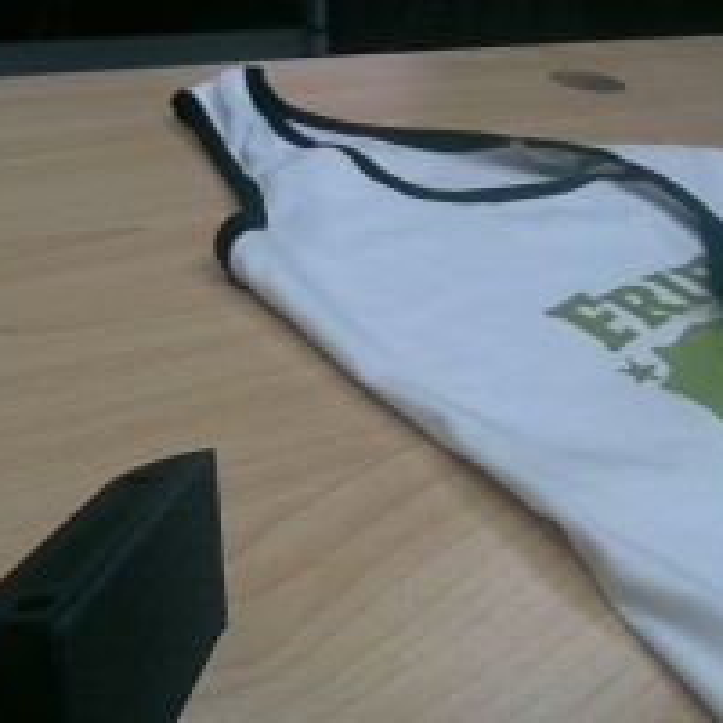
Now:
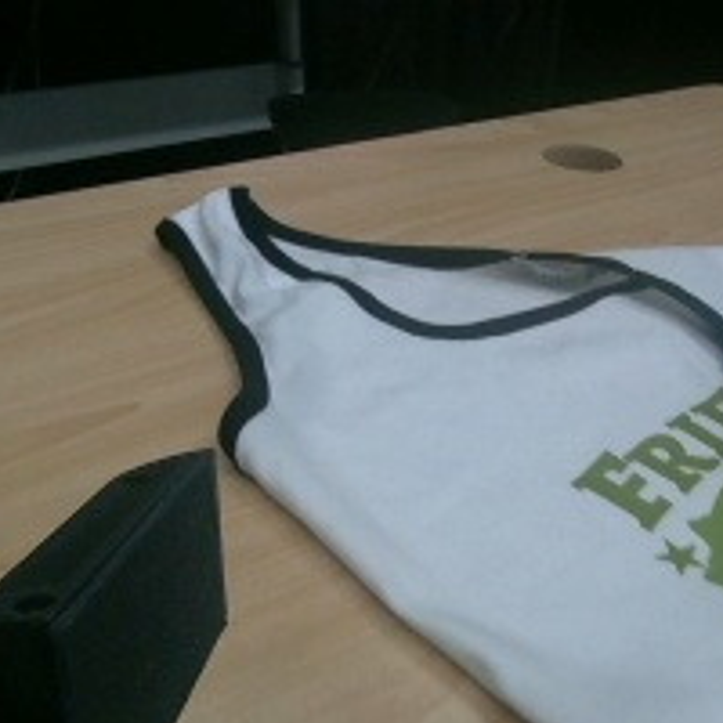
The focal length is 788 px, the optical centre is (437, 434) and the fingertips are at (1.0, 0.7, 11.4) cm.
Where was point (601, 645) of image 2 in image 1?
[556, 424]
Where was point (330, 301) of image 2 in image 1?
[333, 163]
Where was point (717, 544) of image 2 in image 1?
[677, 365]
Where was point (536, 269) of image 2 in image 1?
[533, 155]
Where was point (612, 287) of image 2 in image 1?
[604, 174]
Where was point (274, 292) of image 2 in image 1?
[280, 151]
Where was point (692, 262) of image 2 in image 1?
[683, 159]
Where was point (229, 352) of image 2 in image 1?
[232, 197]
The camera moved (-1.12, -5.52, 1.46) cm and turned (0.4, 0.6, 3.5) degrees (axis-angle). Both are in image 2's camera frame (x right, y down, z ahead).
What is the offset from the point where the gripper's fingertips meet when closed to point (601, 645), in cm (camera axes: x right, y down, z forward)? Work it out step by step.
Match in image 1: (556, 424)
Lens distortion: small
Without the rotation = (556, 424) rotated by (-0.4, -0.6, -3.5) degrees = (547, 423)
Shift in y = 423 - 645 = -222 px
Pixels from centre = 423 - 434 = -11 px
Depth = (focal length × move down - pixels from centre × move ahead) / shift = (788 × (-5.52) - (-11) × 1.46) / (-222) = (-4349.76 - (-16.06)) / (-222) = -4333.7 / (-222) = 19.5 cm
Right of the camera = (x - centre x) × depth / focal length = (601 - 437) × 19.5 / 788 = 4.1 cm
Down from the camera = (y - centre y) × depth / focal length = (645 - 434) × 19.5 / 788 = 5.2 cm
From the fingertips = (right, down, depth) - fingertips = (4.1, 5.2, 19.5) - (1.0, 0.7, 11.4) = (3.1, 4.5, 8.1) cm
Would the fingertips close on that exact spot? no
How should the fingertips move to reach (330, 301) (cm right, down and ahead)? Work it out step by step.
Match in image 1: (333, 163)
Lens distortion: small
Without the rotation = (333, 163) rotated by (-0.4, -0.6, -3.5) degrees = (309, 176)
Shift in y = 176 - 301 = -125 px
Pixels from centre = 176 - 434 = -258 px
Depth = (focal length × move down - pixels from centre × move ahead) / shift = (788 × (-5.52) - (-258) × 1.46) / (-125) = (-4349.76 - (-376.68)) / (-125) = -3973.08 / (-125) = 31.8 cm
Right of the camera = (x - centre x) × depth / focal length = (330 - 437) × 31.8 / 788 = -4.3 cm
Down from the camera = (y - centre y) × depth / focal length = (301 - 434) × 31.8 / 788 = -5.4 cm
From the fingertips = (right, down, depth) - fingertips = (-4.3, -5.4, 31.8) - (1.0, 0.7, 11.4) = (-5.3, -6.1, 20.4) cm
Would the fingertips close on that exact spot? no
